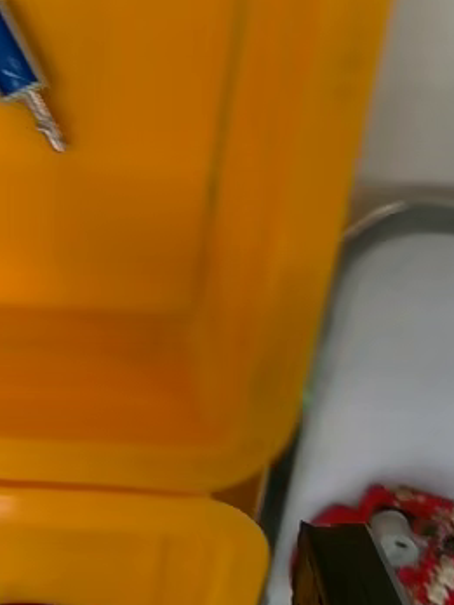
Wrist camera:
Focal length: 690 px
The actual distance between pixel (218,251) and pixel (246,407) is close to 6 cm.
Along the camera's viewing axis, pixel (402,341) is 27 cm out.
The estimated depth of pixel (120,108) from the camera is 21 cm.
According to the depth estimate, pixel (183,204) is 23 cm from the camera.
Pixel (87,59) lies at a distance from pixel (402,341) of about 16 cm.
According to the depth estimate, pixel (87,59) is 20 cm from the camera.
